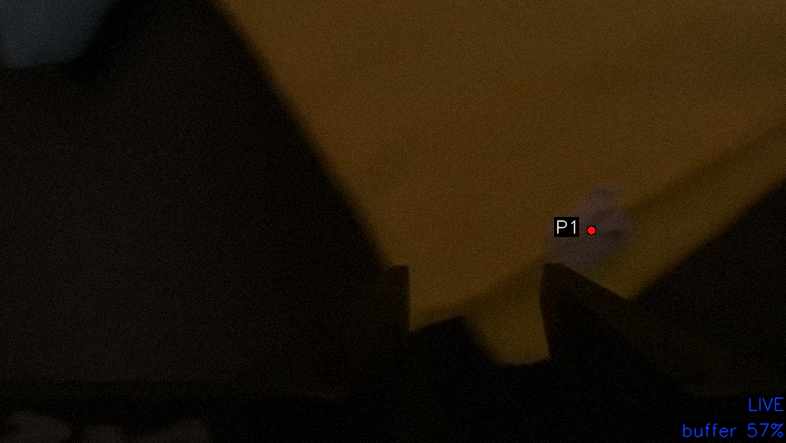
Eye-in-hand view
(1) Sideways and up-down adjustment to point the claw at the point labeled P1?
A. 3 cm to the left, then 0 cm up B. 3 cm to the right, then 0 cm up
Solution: B
